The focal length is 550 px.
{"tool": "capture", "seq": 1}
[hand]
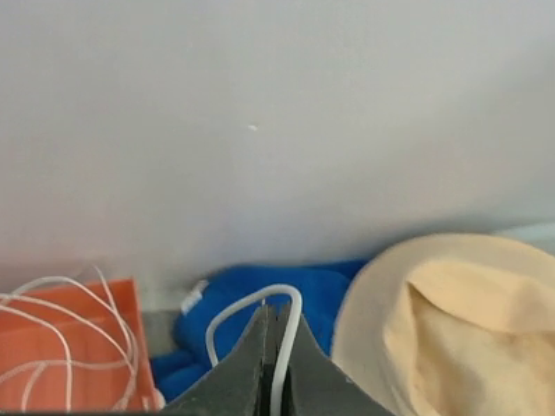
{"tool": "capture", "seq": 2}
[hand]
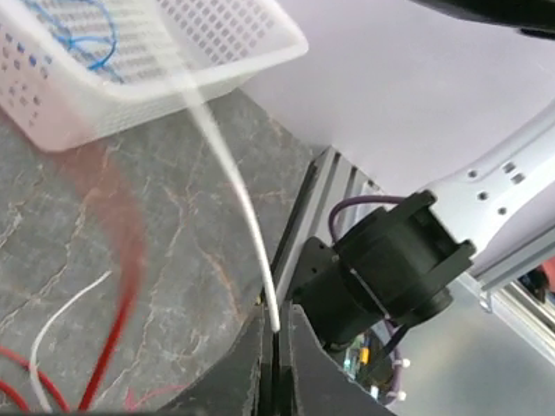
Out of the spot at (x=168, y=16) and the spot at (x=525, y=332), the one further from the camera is the spot at (x=525, y=332).
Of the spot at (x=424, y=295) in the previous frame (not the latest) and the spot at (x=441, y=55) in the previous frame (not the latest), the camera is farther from the spot at (x=424, y=295) in the previous frame (not the latest).
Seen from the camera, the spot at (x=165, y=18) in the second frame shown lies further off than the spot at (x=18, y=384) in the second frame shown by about 341 mm.
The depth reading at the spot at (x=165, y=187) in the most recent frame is 473 mm.
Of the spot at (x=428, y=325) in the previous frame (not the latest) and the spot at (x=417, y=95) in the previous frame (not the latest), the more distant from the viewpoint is the spot at (x=428, y=325) in the previous frame (not the latest).
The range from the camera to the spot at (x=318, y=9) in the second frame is 644 mm.
